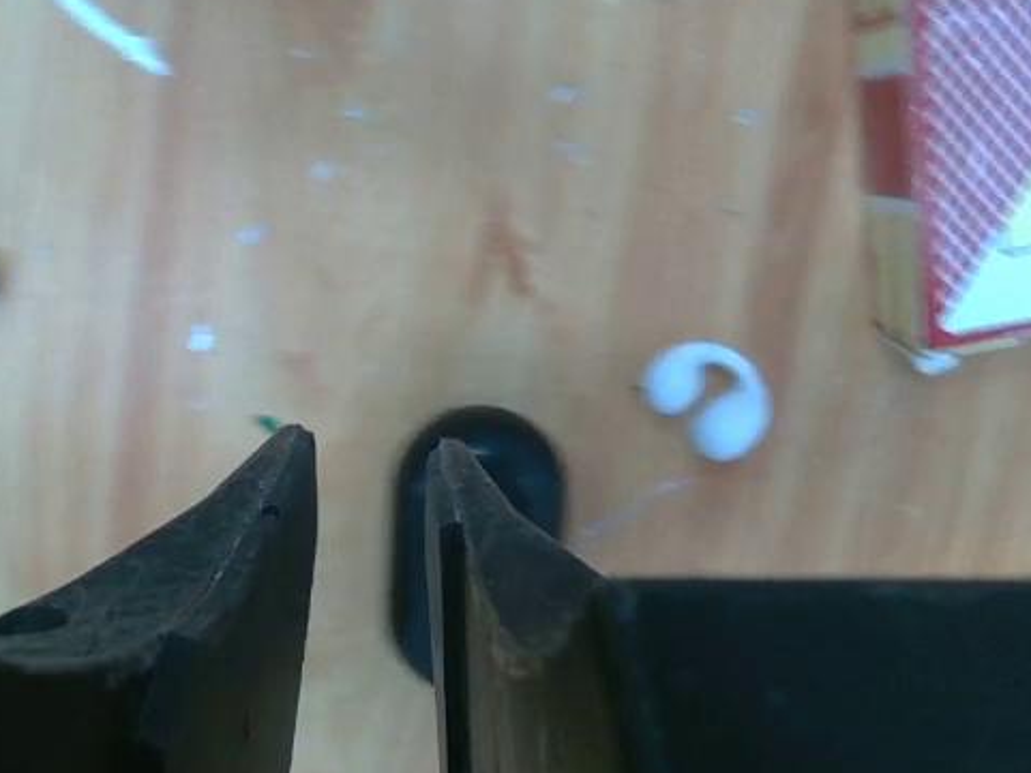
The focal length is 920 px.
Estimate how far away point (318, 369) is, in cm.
21.0
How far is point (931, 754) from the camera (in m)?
0.031
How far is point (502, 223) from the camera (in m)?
0.204
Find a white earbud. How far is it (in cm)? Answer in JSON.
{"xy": [731, 422], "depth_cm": 20.1}
